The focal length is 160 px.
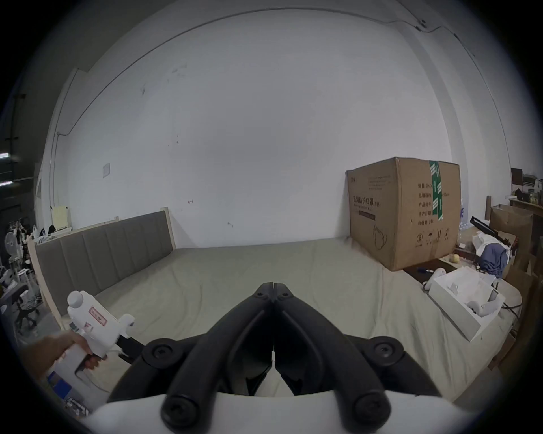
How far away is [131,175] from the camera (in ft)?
4.191

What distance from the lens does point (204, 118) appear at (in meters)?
1.133

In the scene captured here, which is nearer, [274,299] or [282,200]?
[274,299]

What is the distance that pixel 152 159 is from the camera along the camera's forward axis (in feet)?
4.033

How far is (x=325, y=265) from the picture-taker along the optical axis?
0.758 m

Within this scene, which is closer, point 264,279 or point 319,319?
point 319,319

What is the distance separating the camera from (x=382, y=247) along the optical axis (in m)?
0.676

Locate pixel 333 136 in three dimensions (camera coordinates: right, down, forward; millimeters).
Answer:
(479, -615, 1076)

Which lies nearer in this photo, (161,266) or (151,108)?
(161,266)

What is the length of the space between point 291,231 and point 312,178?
434 mm

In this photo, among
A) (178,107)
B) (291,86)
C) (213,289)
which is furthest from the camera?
(178,107)

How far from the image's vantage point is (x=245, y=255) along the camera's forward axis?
3.369 feet

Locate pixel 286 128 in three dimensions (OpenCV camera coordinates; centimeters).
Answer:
(11.5, -67.4, 110.2)

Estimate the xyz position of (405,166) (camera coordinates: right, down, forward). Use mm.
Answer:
(558, -211, 495)

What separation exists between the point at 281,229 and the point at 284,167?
468 mm

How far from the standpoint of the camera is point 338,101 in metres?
1.012

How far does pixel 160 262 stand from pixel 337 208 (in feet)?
4.562

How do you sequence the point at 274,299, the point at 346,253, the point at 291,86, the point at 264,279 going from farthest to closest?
1. the point at 291,86
2. the point at 346,253
3. the point at 264,279
4. the point at 274,299

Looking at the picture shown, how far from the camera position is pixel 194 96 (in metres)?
1.101

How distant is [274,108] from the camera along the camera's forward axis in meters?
1.080

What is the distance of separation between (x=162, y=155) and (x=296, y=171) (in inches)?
48.28

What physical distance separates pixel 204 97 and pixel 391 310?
183.4 cm

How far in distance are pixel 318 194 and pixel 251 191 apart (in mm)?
508
